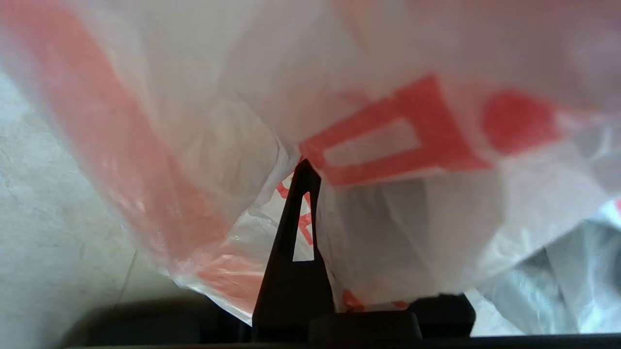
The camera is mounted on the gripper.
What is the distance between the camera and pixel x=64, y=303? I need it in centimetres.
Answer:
50.6
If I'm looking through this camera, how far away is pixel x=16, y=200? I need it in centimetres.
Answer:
35.5
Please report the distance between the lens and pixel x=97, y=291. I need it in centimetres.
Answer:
50.3
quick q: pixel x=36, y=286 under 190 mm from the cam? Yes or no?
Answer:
no
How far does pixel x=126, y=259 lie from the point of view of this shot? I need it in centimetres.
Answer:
46.1
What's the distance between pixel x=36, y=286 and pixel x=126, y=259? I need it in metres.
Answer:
0.139
